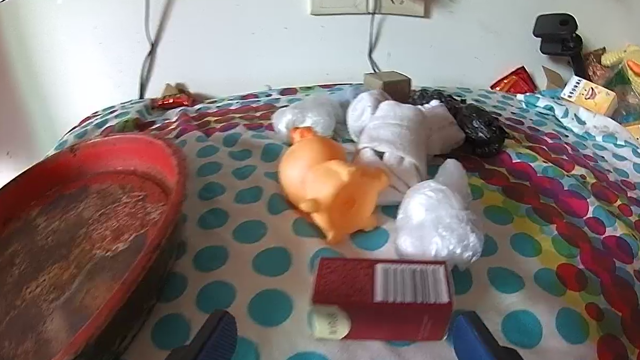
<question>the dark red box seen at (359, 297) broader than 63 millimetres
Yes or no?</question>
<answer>No.</answer>
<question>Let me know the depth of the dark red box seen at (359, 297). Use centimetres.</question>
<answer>Looks like 14 centimetres.</answer>
